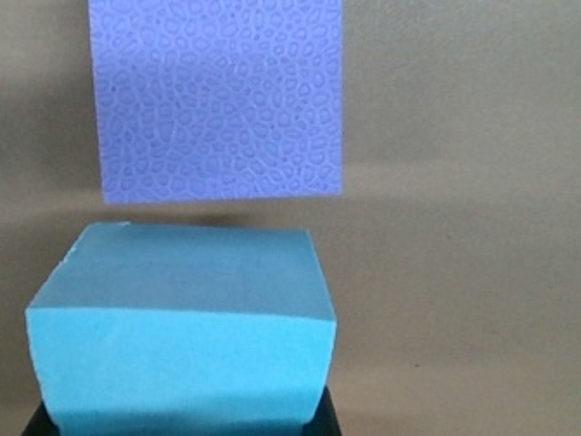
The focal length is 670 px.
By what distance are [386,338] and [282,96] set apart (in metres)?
0.124

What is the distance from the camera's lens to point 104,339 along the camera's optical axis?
0.134 meters

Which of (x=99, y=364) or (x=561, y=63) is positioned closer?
(x=99, y=364)

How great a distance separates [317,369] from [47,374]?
5.5 cm

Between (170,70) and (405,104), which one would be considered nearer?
(170,70)

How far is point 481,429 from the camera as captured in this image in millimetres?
269

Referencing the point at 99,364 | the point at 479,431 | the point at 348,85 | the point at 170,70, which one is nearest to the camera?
the point at 99,364

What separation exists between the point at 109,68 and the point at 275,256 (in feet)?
0.200

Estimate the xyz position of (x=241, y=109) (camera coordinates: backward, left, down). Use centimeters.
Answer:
(-16.0, 1.2, -2.6)

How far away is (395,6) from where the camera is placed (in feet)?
0.714

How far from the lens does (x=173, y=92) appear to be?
0.516 ft

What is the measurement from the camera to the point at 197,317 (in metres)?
0.134

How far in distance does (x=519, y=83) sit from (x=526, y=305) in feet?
0.268

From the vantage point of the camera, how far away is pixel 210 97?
159mm

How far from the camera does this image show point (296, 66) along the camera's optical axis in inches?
6.28

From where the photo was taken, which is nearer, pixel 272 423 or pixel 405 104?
pixel 272 423

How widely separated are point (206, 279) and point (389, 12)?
0.117m

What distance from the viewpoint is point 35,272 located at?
0.230m

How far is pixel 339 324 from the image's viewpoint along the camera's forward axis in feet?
0.817

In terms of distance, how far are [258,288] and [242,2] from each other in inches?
2.60

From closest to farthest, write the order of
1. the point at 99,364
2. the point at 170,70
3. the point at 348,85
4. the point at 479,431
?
1. the point at 99,364
2. the point at 170,70
3. the point at 348,85
4. the point at 479,431

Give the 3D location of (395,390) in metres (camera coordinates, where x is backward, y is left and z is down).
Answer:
(-0.260, -0.039, 0.064)

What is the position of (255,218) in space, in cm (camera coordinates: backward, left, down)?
(-23.3, 1.3, 0.0)
